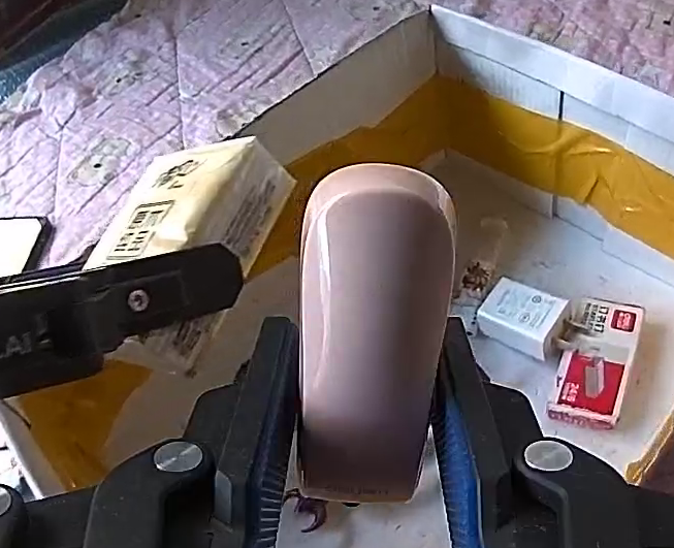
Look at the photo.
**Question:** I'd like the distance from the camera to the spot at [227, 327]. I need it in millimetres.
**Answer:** 363 mm.

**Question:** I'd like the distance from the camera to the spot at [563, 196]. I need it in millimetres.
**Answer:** 360 mm.

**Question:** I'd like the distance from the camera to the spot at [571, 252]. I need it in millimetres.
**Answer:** 362 mm.

